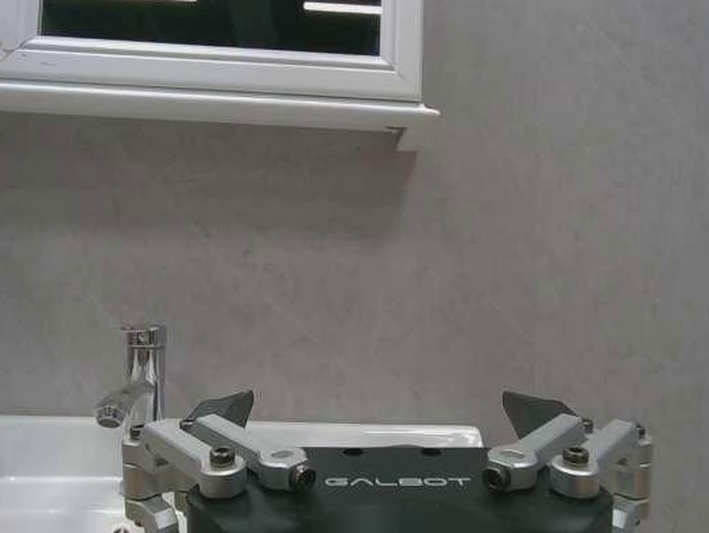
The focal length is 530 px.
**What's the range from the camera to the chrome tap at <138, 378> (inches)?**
22.6 in

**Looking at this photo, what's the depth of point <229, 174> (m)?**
0.689 m

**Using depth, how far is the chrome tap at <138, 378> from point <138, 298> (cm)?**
13.0 cm

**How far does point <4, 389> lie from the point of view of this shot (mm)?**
648 mm

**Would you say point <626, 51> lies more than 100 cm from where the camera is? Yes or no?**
no

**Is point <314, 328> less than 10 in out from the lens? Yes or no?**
no

